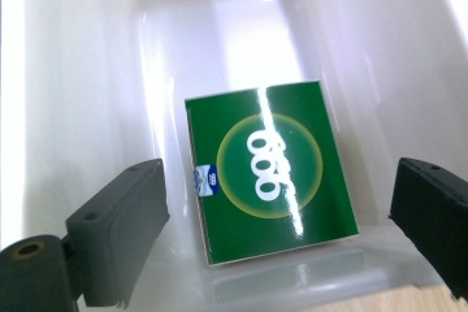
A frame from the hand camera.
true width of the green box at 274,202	0.073 m
